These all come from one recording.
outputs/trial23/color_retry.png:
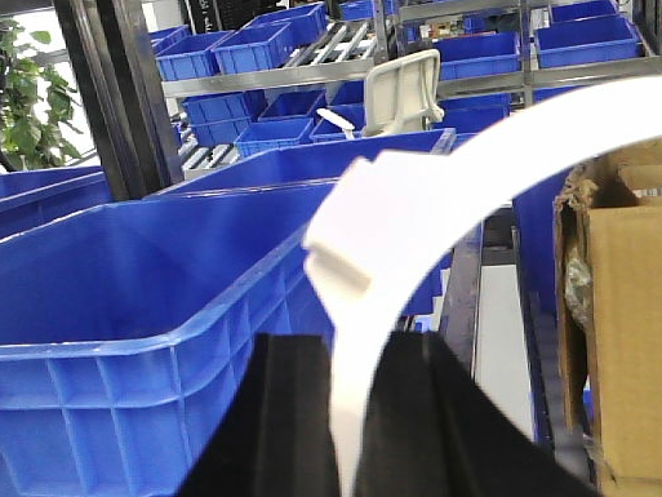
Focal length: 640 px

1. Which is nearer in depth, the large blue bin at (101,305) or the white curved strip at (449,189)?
the white curved strip
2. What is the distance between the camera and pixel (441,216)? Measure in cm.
It's about 10.0 centimetres away.
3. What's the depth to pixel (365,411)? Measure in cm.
Somewhere near 9.5 centimetres.
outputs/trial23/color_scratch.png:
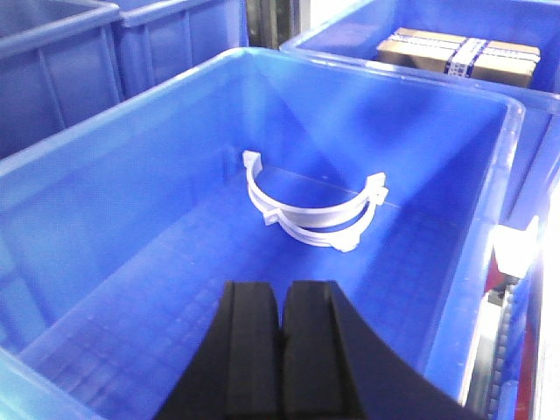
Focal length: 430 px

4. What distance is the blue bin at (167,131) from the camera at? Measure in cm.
Estimated at 44.4 centimetres.
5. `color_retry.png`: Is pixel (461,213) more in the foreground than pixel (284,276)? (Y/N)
Y.
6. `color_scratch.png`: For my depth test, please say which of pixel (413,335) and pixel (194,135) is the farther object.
It would be pixel (194,135).
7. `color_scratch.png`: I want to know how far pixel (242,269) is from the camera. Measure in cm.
Maybe 45.7 centimetres.
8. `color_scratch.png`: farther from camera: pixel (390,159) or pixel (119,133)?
I'd go with pixel (390,159).
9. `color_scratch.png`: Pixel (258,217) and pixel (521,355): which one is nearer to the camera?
It looks like pixel (521,355) is nearer.
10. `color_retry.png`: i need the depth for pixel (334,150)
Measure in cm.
It's 111.1 centimetres away.
